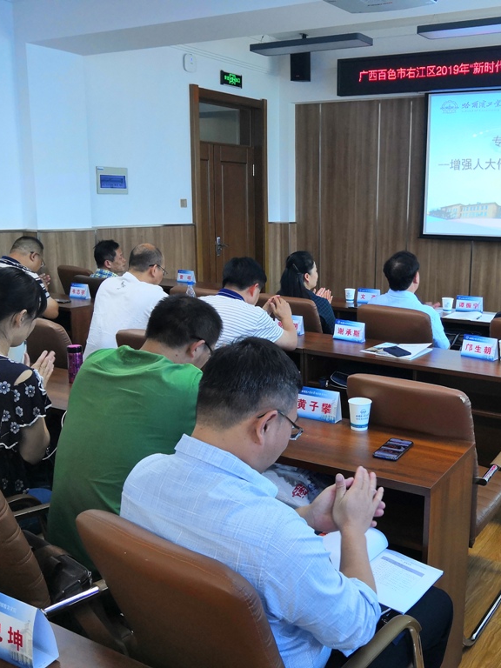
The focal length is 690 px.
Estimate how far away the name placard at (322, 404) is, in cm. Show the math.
Edges: (297, 404), (341, 404)
Real span ~ 14.8 cm
Span in the image = 341 - 297 = 44 px
Distance = focal length * real span / span in the image = 690 * 14.8 / 44 = 232.1 cm
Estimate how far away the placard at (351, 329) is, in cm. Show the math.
Edges: (334, 328), (365, 333)
Real span ~ 16.6 cm
Span in the image = sqrt((365 - 334)**2 + (333 - 328)**2) = 31 px
Distance = focal length * real span / span in the image = 690 * 16.6 / 31 = 369.5 cm
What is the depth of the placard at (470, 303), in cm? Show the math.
Edges: (454, 303), (483, 305)
Real span ~ 19.1 cm
Span in the image = sqrt((483 - 454)**2 + (305 - 303)**2) = 29 px
Distance = focal length * real span / span in the image = 690 * 19.1 / 29 = 454.4 cm
